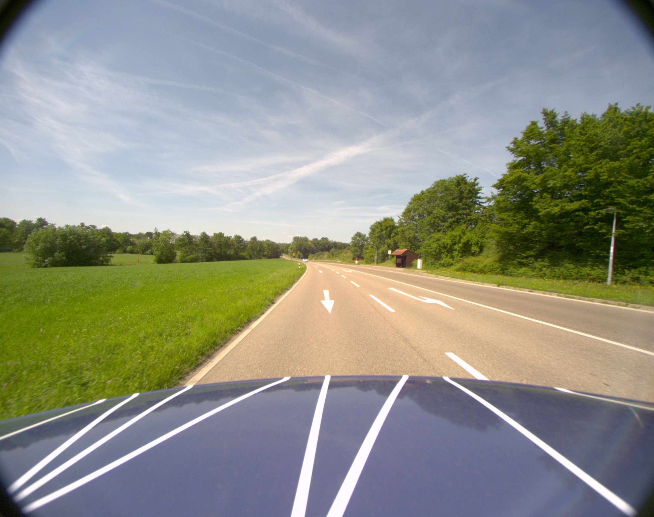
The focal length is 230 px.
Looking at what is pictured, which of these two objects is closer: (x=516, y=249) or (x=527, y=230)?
(x=527, y=230)

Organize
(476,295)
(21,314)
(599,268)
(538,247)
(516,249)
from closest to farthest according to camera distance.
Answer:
(21,314)
(476,295)
(599,268)
(538,247)
(516,249)

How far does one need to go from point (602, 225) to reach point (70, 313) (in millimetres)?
23966

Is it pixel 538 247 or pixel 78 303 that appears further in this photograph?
pixel 538 247

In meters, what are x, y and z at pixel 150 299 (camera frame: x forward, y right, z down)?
(8.60, -6.66, 1.45)

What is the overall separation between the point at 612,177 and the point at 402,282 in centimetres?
1230

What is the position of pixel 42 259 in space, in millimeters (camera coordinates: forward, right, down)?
(54247, -67581, -475)

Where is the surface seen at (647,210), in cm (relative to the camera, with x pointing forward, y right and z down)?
(1115, 1551, -245)

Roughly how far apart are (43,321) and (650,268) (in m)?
24.4

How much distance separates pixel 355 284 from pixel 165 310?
980cm

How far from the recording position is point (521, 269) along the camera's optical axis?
61.4ft

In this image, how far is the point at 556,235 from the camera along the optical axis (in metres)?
17.8

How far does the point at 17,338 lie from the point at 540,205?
23684mm

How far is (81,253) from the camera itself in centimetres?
6032

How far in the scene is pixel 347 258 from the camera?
2930 inches

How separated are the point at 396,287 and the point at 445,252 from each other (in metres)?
18.4

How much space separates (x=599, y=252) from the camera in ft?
45.1

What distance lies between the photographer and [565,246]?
51.6 feet

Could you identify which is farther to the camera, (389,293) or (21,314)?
(389,293)

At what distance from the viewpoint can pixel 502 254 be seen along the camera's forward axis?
2311 cm

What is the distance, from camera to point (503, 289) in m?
11.6

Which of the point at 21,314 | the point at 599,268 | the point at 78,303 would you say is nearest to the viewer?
the point at 21,314

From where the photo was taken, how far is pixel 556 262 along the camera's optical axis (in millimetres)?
16246
